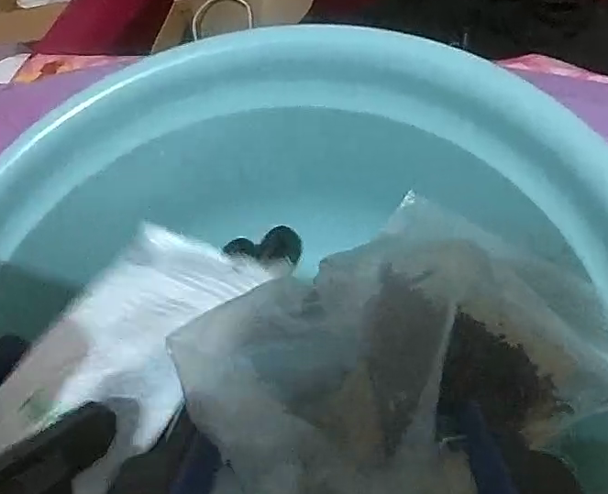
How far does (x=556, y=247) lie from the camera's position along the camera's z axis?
0.533 feet

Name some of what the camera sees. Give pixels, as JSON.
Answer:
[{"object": "clear crinkly plastic bag", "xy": [385, 357]}]

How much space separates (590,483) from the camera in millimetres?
139

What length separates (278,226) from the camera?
0.24m

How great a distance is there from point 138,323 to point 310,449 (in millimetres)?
75

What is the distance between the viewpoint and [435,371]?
11.9 cm

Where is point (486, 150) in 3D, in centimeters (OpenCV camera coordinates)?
(5.9, -3.2, 17.6)

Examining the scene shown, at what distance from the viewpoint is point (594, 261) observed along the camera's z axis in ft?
0.49

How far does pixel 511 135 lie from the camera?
0.17 metres

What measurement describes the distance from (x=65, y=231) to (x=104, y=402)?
0.304ft

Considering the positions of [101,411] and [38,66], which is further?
[38,66]

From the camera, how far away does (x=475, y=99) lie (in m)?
0.17

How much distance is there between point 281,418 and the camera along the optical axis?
115mm

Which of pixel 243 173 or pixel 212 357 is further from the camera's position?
pixel 243 173

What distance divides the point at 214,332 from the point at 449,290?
53mm

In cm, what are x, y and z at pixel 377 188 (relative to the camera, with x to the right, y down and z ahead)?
(2.8, -2.2, 21.3)

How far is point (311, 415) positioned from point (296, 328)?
0.062 feet
